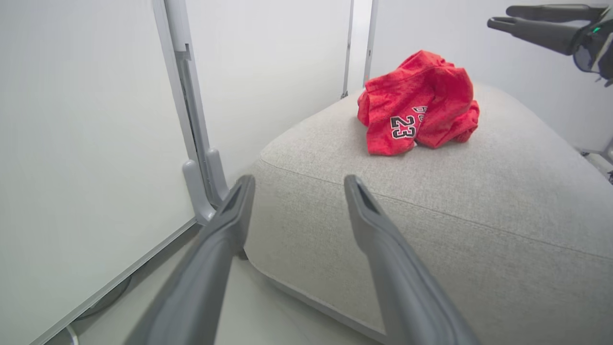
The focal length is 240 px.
Okay, how far behind the point at [536, 227] does the point at [171, 260] sit, in cm?
37.1 cm

Compute the depth of the point at [427, 40] in camera coordinates. In cm, please.
113.4 cm

What depth would a depth sensor at the camera report for the point at [312, 192], in cm?
33.3 cm

Work out which of the point at [139, 132] and the point at [75, 149] is closer to the camera.
the point at [75, 149]

